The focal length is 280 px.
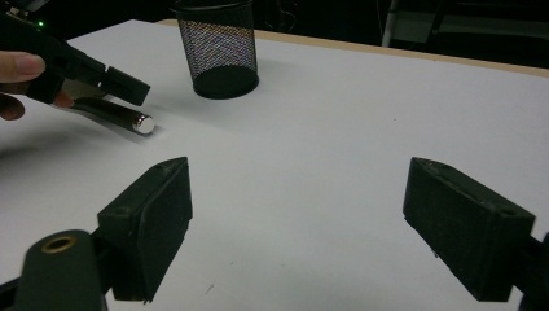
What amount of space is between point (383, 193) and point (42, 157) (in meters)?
0.30

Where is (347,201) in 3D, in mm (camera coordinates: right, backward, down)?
(54, -206, 34)

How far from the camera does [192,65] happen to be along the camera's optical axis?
0.32 meters

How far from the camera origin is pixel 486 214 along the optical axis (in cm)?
6.3

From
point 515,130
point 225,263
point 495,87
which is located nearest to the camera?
point 225,263

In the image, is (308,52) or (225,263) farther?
(308,52)

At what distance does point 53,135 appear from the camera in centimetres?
28.6

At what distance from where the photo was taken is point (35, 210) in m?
0.21

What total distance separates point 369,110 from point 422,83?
9.5 centimetres

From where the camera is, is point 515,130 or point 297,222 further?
point 515,130

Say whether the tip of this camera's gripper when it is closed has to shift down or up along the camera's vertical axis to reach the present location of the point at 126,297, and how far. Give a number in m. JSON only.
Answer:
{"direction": "down", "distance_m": 0.027}

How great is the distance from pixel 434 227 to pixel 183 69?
392 mm

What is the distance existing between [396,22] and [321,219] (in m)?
1.61

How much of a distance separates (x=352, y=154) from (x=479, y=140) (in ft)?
0.39

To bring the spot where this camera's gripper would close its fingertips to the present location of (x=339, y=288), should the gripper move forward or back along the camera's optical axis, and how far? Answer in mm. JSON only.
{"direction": "forward", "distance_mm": 47}

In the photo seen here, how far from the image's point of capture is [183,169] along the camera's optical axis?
0.09 m

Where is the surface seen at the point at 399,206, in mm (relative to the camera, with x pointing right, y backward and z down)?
(90, -200, 37)

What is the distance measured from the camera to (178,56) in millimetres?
438

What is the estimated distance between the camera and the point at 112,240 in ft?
0.20

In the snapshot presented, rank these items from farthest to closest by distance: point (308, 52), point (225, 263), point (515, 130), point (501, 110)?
1. point (308, 52)
2. point (501, 110)
3. point (515, 130)
4. point (225, 263)

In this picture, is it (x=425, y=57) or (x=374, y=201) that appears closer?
(x=374, y=201)

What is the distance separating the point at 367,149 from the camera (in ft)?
0.82

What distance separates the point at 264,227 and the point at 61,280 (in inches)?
5.91

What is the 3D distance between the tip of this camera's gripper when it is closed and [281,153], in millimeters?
138

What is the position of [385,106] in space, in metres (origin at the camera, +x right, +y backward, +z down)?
(0.119, -0.299, -0.051)

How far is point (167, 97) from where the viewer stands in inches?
13.31

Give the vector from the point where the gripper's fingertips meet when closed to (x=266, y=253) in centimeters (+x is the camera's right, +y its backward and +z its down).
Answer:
(-1.4, -6.5, 5.6)
